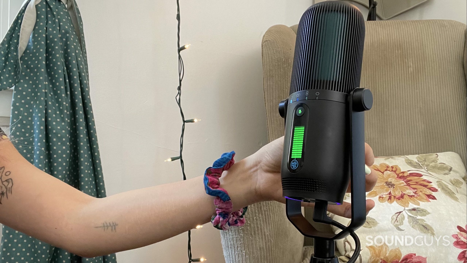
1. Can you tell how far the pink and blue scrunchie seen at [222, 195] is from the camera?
About 57.4 centimetres from the camera.
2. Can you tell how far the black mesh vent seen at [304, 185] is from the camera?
About 44.4 centimetres from the camera.
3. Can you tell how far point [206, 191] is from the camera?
About 58.0 centimetres from the camera.
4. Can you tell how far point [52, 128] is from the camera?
About 84.0 centimetres from the camera.
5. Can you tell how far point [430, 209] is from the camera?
About 81.6 centimetres from the camera.
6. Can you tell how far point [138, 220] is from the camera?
About 58.2 centimetres from the camera.
